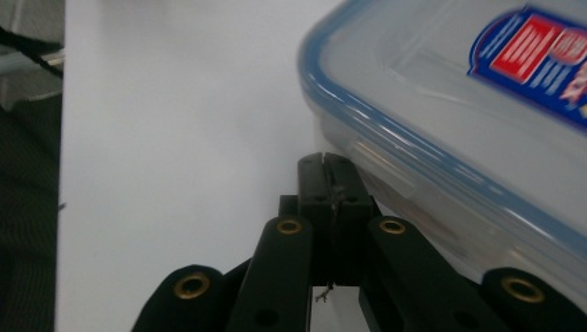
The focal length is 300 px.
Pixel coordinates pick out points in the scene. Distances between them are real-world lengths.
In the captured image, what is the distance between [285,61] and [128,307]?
127mm

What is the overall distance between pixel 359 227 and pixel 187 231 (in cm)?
7.0

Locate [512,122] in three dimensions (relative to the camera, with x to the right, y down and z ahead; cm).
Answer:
(9.8, -2.0, 13.2)

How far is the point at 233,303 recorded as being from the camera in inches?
2.38

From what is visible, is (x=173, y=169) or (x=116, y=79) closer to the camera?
(x=173, y=169)

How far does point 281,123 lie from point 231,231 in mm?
53

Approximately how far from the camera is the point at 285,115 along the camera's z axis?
13.9cm

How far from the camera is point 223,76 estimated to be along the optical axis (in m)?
0.152

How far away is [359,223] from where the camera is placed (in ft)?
0.253

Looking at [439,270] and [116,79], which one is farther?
[116,79]

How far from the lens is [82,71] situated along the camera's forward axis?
15.7 centimetres

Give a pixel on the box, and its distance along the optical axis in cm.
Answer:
(449,97), 14.0 cm

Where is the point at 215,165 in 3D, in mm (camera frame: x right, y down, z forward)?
(-33, -1, 128)

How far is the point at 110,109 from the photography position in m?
0.144

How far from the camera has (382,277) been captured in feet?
0.206

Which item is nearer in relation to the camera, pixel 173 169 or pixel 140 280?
pixel 140 280

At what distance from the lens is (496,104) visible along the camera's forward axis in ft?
0.449

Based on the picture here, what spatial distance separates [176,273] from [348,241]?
42mm
